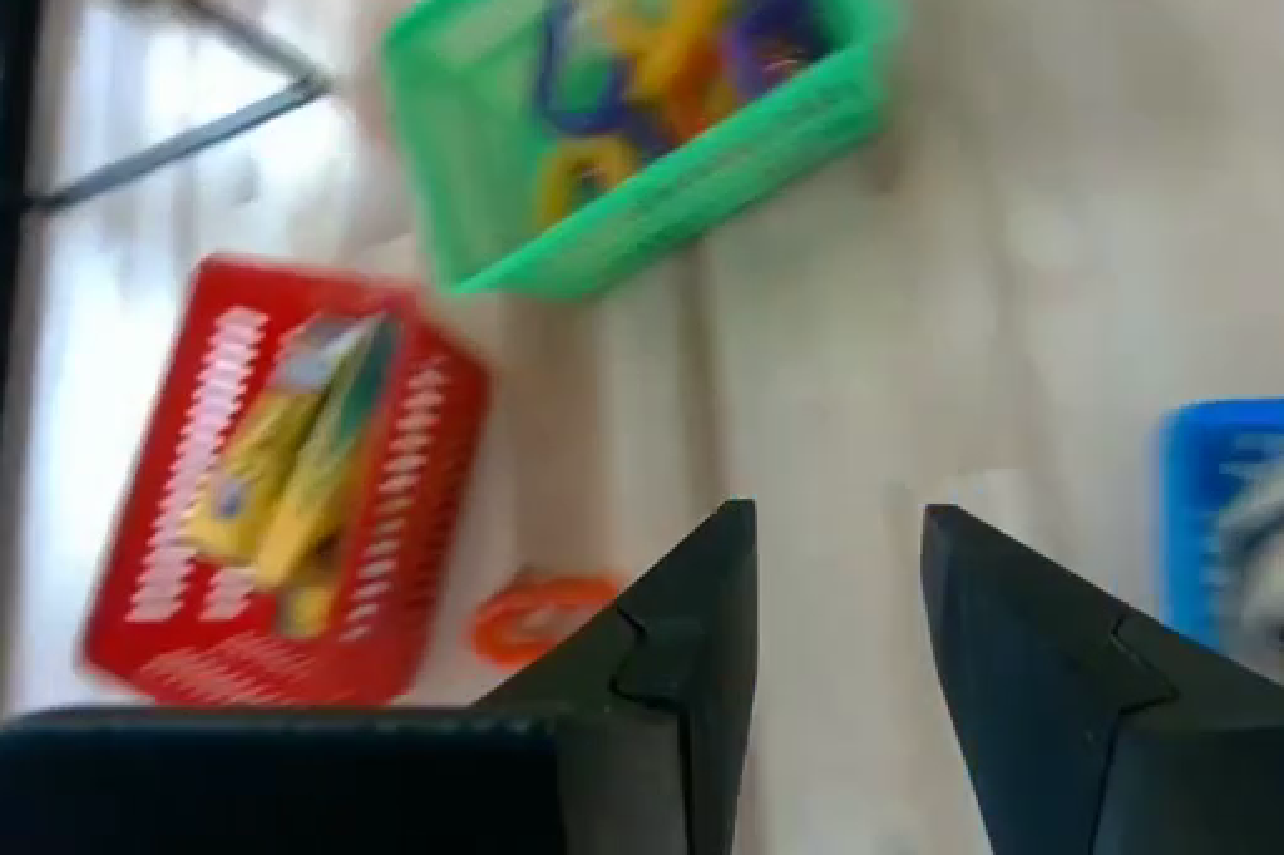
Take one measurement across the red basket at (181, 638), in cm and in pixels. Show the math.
True span ~ 11.6 cm
Edge pixels: (142, 458), (450, 538)
Apparent span = sqrt((450 - 142)**2 + (538 - 458)**2) = 318 px
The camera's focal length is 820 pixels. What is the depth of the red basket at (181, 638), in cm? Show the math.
Depth = focal length * true span / apparent span = 820 * 11.6 / 318 = 29.9 cm
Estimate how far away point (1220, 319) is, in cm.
22.0
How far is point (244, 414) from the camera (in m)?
0.312
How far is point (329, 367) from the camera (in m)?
0.291
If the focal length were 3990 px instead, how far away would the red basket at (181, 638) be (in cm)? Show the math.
Depth = focal length * true span / apparent span = 3990 * 11.6 / 318 = 145.5 cm
